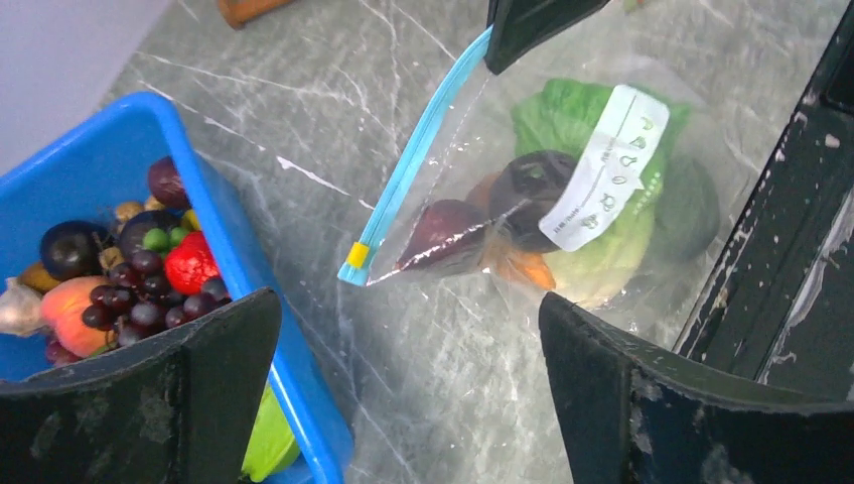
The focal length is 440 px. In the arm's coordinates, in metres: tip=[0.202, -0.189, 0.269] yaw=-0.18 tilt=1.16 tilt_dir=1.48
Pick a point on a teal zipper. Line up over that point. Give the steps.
Teal zipper: at (381, 222)
Spot straight below the gripper: (475, 338)
Gap right in the image ≈ -0.044 m
Gap up in the image ≈ 0.062 m
Image right, in the arm's axes = (cos(yaw), sin(yaw)) = (cos(-0.18), sin(-0.18)) = (0.984, -0.179)
Image up, in the arm's axes = (-sin(yaw), cos(yaw)) = (0.179, 0.984)
Move = gap right × image right + gap up × image up = -0.044 × (0.984, -0.179) + 0.062 × (0.179, 0.984) = (-0.032, 0.069) m
Target = tip + move = (0.202, -0.189) + (-0.032, 0.069) = (0.170, -0.120) m
Distance to move = √((-0.032)² + 0.069²) = 0.076 m
Lined up already (within 0.02 m)? 0.076 ≥ 0.02, so no
